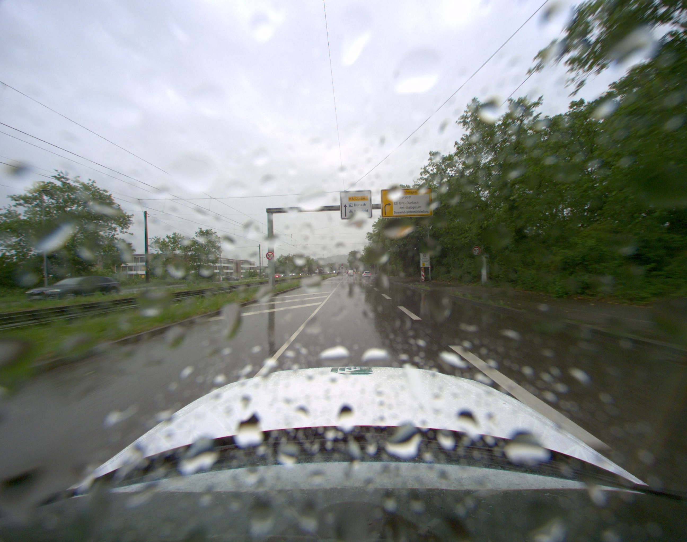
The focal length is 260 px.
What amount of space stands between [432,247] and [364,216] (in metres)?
17.8

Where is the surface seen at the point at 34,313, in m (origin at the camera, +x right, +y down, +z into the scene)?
(-13.14, 1.82, 10.77)

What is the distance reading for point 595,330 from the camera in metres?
6.04

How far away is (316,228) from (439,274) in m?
16.2

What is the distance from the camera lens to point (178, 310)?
7595 millimetres

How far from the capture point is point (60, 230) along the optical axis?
26691mm

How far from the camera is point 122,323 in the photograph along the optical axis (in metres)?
6.70

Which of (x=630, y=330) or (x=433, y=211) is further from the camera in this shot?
(x=433, y=211)

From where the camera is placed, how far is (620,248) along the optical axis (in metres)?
11.2

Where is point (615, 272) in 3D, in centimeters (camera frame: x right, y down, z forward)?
(1037, 12, 996)

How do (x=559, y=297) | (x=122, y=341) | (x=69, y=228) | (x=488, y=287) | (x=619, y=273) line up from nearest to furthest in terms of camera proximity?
(x=122, y=341)
(x=619, y=273)
(x=559, y=297)
(x=488, y=287)
(x=69, y=228)

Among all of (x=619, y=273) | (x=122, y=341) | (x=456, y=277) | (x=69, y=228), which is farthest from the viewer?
(x=69, y=228)

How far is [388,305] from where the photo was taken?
18.5m

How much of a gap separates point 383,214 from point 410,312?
1056cm

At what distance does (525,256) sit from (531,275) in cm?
243

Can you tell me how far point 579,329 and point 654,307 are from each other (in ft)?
13.1

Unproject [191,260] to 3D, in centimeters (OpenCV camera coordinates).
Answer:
(-3195, -180, 5246)

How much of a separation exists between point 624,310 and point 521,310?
275 cm

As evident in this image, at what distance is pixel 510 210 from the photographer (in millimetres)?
15658

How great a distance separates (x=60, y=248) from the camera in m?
26.5

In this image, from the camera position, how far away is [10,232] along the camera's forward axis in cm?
2693

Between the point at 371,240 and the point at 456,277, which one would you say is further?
the point at 456,277

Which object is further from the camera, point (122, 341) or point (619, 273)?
point (619, 273)
